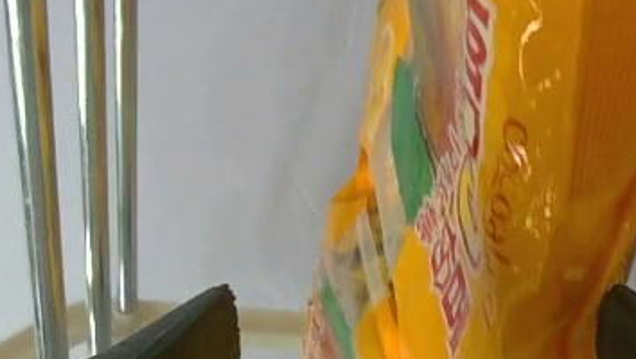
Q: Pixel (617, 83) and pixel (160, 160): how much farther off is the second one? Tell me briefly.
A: The extra depth of pixel (160, 160) over pixel (617, 83) is 0.388 metres.
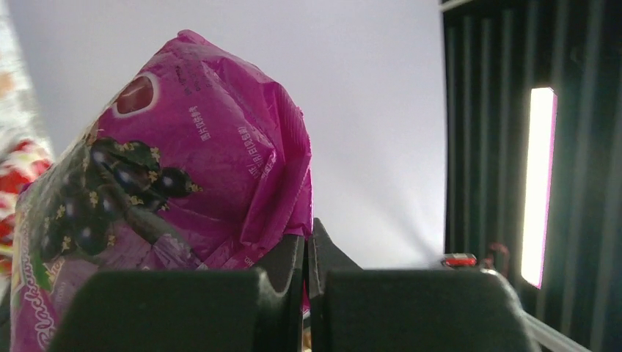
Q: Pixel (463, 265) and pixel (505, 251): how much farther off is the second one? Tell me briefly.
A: The extra depth of pixel (505, 251) over pixel (463, 265) is 1.167 metres.
